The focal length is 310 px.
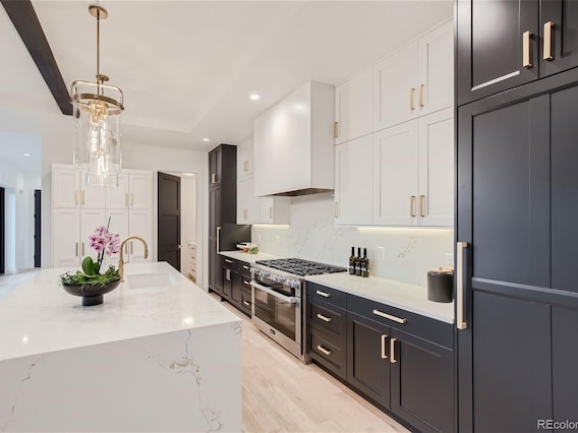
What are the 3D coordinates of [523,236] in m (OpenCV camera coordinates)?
(1.02, 0.09, 1.38)

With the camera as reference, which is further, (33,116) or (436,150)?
(33,116)

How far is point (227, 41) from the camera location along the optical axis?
2.49m

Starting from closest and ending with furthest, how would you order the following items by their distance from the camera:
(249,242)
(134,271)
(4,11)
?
1. (4,11)
2. (134,271)
3. (249,242)

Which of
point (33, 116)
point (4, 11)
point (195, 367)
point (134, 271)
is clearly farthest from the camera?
point (33, 116)

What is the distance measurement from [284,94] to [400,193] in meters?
1.63

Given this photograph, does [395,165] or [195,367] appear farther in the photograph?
[395,165]

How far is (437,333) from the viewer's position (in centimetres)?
180

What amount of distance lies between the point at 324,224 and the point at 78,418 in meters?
2.82

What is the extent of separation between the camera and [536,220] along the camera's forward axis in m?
1.34

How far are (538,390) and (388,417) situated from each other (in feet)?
3.63

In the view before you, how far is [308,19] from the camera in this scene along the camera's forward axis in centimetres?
200

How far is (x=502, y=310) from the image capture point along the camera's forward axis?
4.81ft

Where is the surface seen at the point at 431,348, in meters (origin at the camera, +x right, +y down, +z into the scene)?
(0.83, 0.77, 1.83)

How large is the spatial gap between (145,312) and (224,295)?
11.9 ft

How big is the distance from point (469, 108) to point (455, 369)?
1374 millimetres

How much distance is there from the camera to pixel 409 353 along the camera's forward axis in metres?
1.97

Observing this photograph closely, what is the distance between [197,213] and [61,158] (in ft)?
7.51

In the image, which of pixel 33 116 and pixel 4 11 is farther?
pixel 33 116

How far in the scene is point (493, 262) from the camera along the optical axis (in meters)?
1.49

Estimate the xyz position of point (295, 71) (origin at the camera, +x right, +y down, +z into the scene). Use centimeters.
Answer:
(5, -127, 270)

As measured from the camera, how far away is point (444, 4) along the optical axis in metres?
1.87

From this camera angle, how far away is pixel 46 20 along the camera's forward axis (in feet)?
7.20
